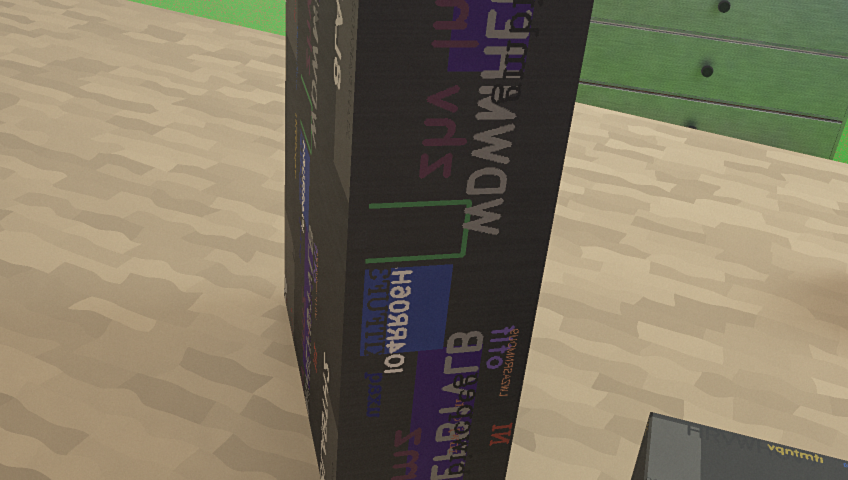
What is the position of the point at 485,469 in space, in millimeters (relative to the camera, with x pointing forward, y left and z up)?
(312, -22, -83)

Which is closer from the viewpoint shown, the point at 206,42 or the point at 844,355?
the point at 844,355

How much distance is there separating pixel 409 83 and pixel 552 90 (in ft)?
0.135

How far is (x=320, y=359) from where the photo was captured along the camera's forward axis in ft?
1.043

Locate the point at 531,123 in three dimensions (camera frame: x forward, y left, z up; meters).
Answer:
(0.243, -0.030, 0.033)

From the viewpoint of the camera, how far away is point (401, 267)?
25.7cm

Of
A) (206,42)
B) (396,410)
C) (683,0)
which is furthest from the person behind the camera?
(683,0)

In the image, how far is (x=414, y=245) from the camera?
25.4cm

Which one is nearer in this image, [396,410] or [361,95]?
[361,95]

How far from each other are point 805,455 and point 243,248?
1.013 feet

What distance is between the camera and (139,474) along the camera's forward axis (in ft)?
1.087

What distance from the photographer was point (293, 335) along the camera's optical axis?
40.6 cm

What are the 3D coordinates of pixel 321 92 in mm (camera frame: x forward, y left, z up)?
(280, 33, 48)

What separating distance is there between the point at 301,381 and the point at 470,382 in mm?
119

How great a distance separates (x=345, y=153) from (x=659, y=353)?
244 mm

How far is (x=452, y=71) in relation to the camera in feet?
0.751

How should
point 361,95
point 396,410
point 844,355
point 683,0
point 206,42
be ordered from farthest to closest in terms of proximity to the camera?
point 683,0 > point 206,42 > point 844,355 > point 396,410 > point 361,95

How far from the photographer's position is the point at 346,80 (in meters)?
0.235

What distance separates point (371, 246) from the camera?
0.251 m

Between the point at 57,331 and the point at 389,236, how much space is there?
224 millimetres

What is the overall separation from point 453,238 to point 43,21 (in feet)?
2.158

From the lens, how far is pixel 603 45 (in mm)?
2061
